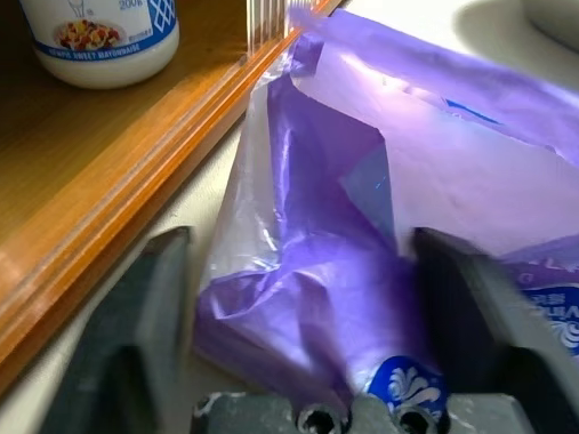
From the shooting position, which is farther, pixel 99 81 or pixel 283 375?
pixel 99 81

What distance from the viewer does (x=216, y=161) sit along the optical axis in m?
0.17

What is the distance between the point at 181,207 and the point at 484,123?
9.7 cm

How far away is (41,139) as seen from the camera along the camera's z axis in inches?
6.16

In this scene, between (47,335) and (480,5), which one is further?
(480,5)

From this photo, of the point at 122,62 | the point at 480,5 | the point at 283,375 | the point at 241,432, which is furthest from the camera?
the point at 480,5

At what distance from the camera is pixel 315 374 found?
9.0cm

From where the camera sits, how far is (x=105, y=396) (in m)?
0.07

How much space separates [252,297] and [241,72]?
115mm

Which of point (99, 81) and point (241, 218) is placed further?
point (99, 81)

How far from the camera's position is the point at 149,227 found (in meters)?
0.15

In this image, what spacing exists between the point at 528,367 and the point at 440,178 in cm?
5.2

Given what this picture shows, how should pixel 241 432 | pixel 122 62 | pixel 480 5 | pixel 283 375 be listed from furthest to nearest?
pixel 480 5, pixel 122 62, pixel 283 375, pixel 241 432

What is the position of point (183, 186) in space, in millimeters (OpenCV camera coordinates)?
(-38, -11, 160)

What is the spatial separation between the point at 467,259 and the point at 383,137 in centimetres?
3.7

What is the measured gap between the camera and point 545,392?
0.07 meters

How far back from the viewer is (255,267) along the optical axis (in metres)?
0.10

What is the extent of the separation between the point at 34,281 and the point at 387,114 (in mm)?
102

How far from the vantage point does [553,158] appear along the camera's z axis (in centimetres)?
10.6

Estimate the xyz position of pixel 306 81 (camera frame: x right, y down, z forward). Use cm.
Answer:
(0.4, -3.5, 11.8)

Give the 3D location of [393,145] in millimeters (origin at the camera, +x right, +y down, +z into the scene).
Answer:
(26, -18, 114)

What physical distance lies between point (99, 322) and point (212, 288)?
0.090 ft

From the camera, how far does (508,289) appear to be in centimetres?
8.5
